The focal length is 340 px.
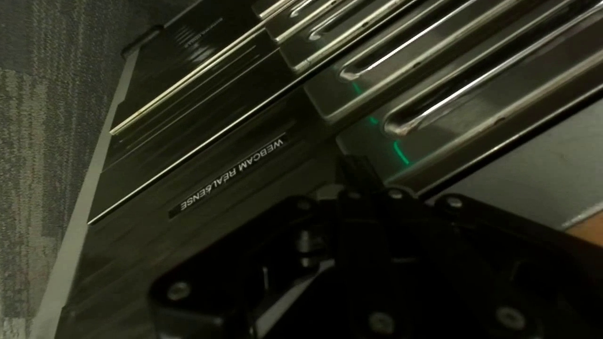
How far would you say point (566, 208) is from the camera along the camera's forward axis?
12.0 cm

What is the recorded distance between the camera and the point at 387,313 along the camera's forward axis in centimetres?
7.2

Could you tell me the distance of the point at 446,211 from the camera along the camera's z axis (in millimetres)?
119

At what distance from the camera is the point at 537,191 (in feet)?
0.421

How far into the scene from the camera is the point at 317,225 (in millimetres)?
120

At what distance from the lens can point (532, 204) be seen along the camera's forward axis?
12.7 cm

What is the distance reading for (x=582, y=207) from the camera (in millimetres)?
117

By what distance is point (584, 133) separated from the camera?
133 mm

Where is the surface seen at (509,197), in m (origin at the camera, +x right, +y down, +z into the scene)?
(0.079, 0.012, 0.133)

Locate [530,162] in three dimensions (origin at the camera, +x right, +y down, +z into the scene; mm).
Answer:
(91, -1, 138)

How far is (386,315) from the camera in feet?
0.235
